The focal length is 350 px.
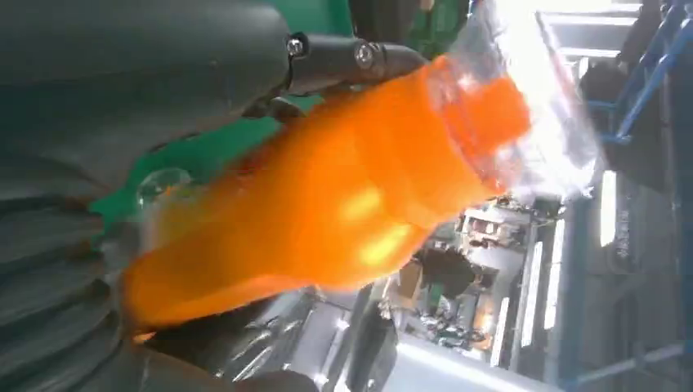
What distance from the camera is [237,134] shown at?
1.608 ft

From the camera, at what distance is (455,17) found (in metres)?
2.975
